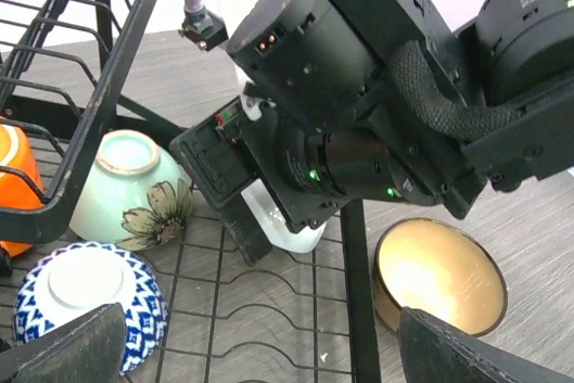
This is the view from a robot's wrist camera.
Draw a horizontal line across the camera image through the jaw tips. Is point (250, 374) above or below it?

Below.

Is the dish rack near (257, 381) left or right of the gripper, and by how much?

0.6 centimetres to the left.

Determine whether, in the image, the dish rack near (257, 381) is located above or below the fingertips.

Below.

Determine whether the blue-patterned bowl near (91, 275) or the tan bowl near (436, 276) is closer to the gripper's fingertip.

The blue-patterned bowl.

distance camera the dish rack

39.2 centimetres.

